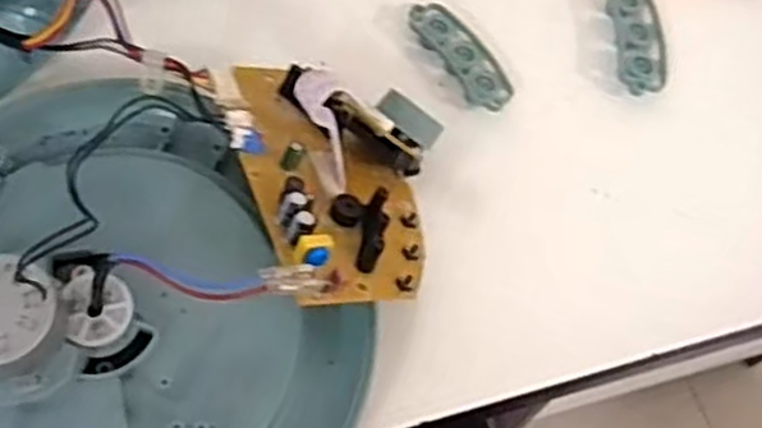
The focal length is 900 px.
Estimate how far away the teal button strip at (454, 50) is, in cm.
46.0
